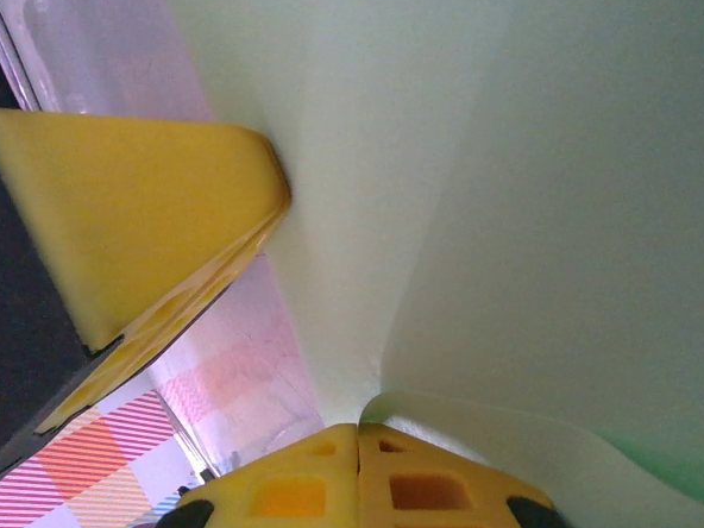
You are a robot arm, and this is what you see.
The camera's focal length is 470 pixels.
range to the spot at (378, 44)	5.6 centimeters
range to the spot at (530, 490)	6.4 centimeters
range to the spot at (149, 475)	69.2 centimeters
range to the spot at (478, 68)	4.7 centimeters
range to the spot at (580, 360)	5.1 centimeters
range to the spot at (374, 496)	6.3 centimeters
